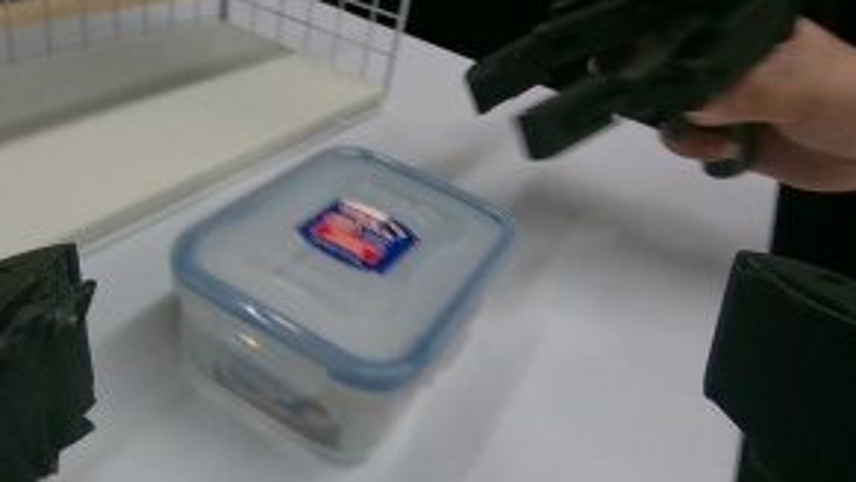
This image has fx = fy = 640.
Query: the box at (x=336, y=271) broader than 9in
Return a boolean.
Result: False
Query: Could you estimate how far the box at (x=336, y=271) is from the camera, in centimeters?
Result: Around 21cm.
